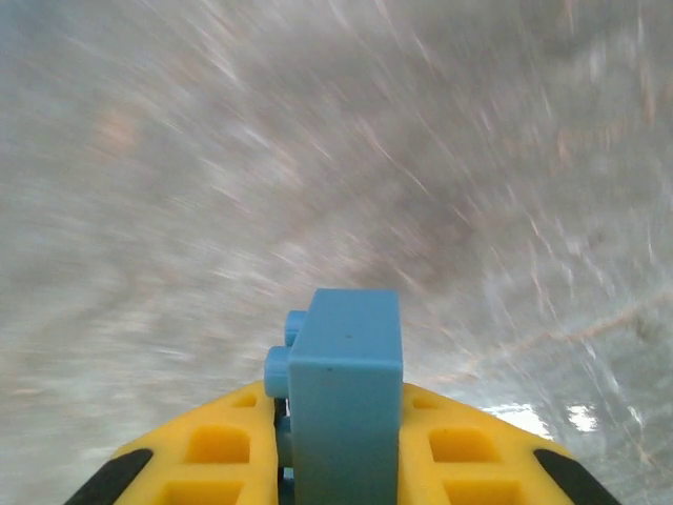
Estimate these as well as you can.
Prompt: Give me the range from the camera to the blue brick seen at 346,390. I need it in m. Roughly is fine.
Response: around 0.07 m

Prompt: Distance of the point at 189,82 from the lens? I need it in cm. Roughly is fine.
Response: around 18 cm

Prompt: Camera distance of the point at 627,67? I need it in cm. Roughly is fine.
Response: around 15 cm

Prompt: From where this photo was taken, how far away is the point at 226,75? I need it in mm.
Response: around 180 mm

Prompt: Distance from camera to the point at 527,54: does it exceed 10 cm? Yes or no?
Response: yes

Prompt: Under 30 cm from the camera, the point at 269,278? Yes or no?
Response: yes

